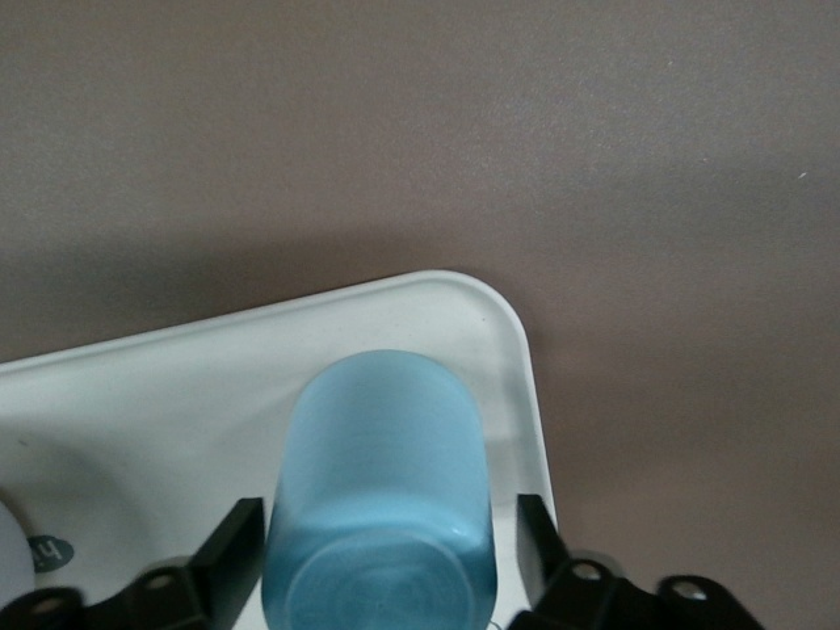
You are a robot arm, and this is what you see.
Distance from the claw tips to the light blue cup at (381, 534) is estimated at 0.056 metres.
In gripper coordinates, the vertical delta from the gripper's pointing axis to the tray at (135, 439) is 0.015 metres up.
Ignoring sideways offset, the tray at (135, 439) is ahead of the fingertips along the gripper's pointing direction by 0.028 metres.
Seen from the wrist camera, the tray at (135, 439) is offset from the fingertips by 0.099 metres left.
